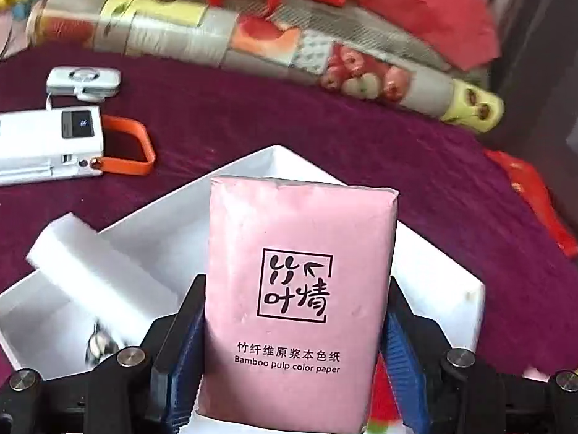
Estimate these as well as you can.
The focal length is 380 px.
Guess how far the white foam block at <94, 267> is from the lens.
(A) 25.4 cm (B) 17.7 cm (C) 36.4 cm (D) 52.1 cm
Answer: B
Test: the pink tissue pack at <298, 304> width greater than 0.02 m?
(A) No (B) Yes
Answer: B
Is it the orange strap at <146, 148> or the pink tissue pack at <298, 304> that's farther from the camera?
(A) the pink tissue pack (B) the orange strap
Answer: B
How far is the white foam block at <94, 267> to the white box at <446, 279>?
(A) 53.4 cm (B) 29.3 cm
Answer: B
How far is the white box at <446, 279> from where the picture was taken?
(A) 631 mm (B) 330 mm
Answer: B
